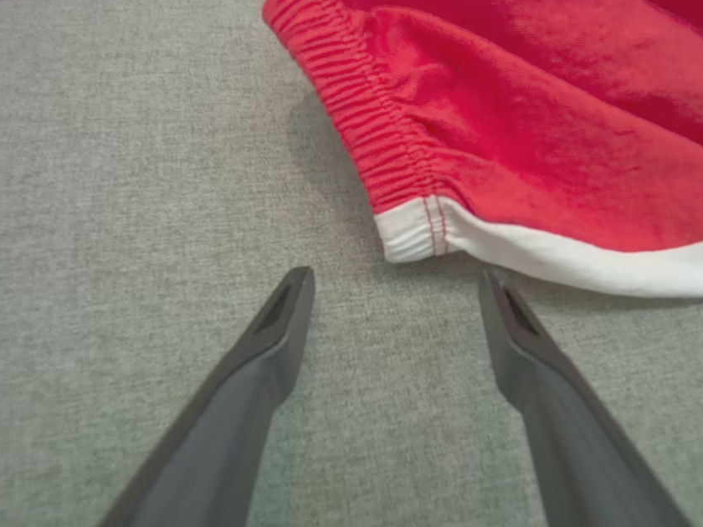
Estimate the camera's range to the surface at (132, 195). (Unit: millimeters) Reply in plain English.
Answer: The distance between the lens and the surface at (132, 195) is 126 mm.
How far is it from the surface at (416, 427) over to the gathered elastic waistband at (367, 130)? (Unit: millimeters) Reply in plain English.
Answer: As the crow flies, the surface at (416, 427) to the gathered elastic waistband at (367, 130) is 77 mm.
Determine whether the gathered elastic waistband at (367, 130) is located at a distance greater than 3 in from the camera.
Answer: yep
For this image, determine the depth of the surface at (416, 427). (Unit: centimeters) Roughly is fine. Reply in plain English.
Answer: Measured from the camera, the surface at (416, 427) is 10 cm away.
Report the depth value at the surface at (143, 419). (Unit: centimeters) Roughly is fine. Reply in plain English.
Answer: The estimated depth of the surface at (143, 419) from the camera is 10 cm.
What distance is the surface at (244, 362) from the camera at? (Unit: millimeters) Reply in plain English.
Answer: From where the picture was taken, the surface at (244, 362) is about 77 mm away.
